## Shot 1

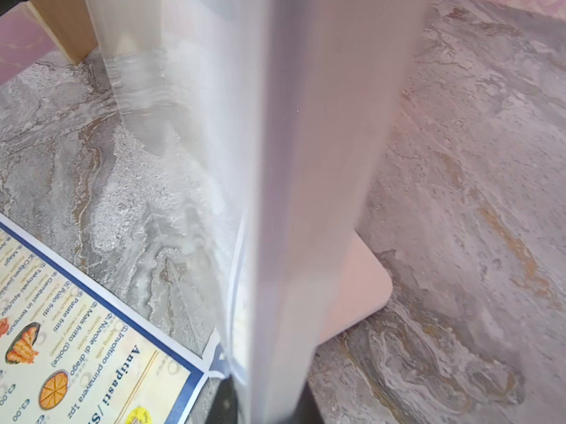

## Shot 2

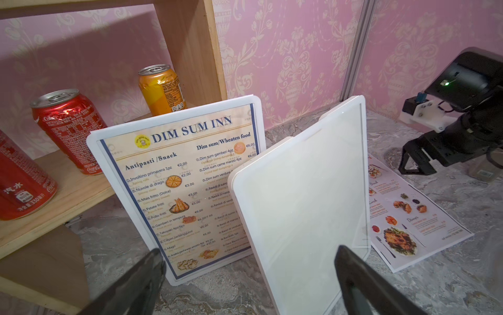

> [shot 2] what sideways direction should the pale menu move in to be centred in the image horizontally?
right
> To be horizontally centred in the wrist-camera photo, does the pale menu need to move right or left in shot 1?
right
